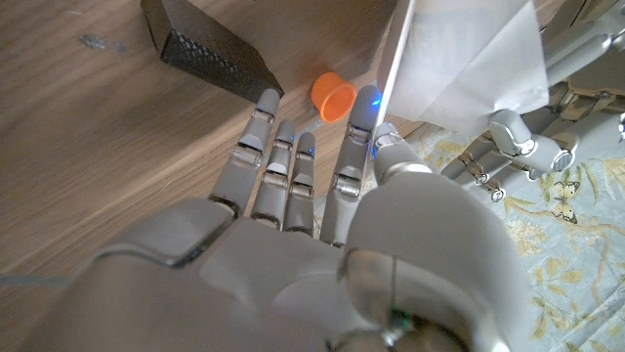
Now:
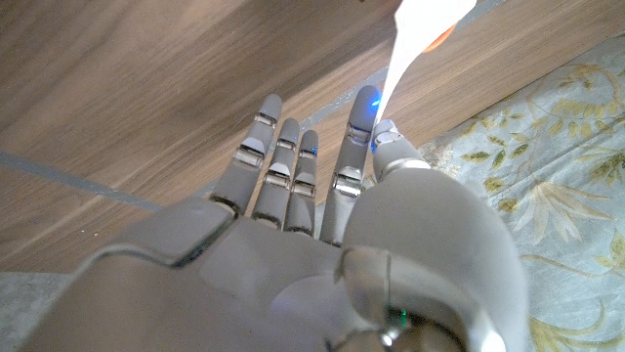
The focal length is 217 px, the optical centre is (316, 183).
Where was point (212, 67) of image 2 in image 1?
[133, 147]
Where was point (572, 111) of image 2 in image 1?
[447, 150]
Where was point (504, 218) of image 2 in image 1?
hidden
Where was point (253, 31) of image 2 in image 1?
[176, 116]
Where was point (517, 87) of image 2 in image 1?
[412, 129]
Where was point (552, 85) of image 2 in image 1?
[434, 128]
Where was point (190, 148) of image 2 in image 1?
[109, 217]
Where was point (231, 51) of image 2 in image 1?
[154, 133]
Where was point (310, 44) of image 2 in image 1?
[233, 120]
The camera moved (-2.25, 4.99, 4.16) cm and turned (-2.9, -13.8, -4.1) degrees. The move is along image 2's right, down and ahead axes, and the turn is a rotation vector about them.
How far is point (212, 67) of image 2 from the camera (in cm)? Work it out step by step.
Match in image 1: (133, 147)
Lens distortion: small, but non-square pixels can throw off triangulation
Depth ≈ 21.9 cm
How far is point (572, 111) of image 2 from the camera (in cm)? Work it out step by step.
Match in image 1: (447, 150)
Lens distortion: small
Corrected for the turn = (447, 150) rotated by (2.9, 13.8, 4.1) degrees = (537, 144)
Parallax in x = 537 − 572 = -35 px
Pixels from centre = 537 − 316 = 221 px
Depth = (focal length × move right − pixels from centre × move ahead) ÷ parallax = (217 × (-2.25) − 221 × 4.16) ÷ (-35) = (-488.25 − 919.36) ÷ (-35) = -1407.61 ÷ (-35) = 40.2 cm
